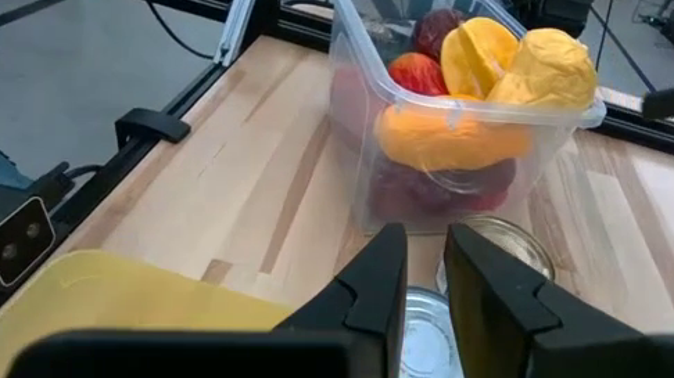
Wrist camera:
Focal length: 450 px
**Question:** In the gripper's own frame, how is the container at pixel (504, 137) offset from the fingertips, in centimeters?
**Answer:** right 7.4 cm, down 3.8 cm, forward 21.0 cm

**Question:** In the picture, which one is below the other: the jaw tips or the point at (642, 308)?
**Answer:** the point at (642, 308)

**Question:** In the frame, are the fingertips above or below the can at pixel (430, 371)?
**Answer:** above

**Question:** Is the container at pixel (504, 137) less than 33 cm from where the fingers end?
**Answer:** yes

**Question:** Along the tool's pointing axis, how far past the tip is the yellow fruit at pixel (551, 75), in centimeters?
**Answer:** 20.3 cm

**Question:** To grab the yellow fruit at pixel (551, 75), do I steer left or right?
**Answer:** right

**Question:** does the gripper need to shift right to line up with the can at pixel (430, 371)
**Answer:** yes

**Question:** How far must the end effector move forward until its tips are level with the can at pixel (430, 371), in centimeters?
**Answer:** 11.8 cm

